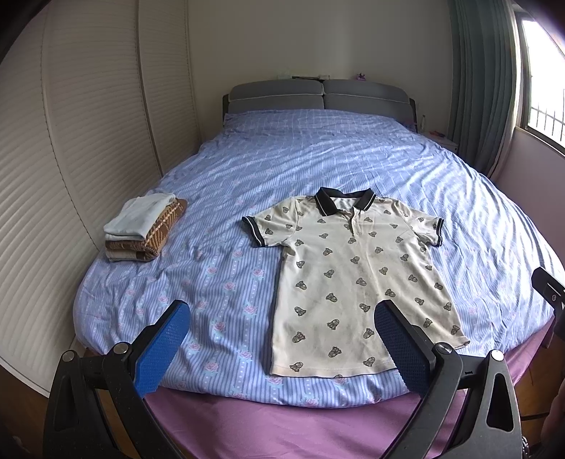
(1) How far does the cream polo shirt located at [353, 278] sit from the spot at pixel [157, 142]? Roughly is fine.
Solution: Around 184 centimetres.
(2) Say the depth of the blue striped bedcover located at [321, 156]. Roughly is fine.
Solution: Around 93 centimetres.
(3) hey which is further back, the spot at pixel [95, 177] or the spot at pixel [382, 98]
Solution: The spot at pixel [382, 98].
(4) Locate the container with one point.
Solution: I can't spot any container.
